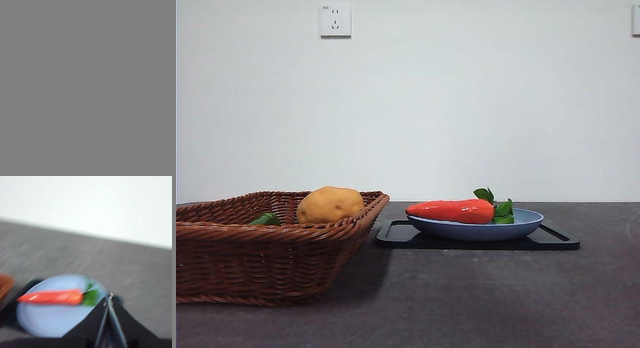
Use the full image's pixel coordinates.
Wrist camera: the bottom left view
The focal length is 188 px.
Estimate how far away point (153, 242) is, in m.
0.799
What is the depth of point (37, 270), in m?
0.588
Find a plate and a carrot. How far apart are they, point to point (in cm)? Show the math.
Plate: at (47, 320), depth: about 42.3 cm
Carrot: at (52, 297), depth: about 43.4 cm
Offset across the image: about 5.1 cm
Depth offset = 43.4 - 42.3 = 1.1 cm
Straight-line distance = sqrt(offset across the image^2 + depth offset^2) = sqrt(5.1^2 + 1.1^2) = 5.2 cm
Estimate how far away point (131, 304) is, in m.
0.499
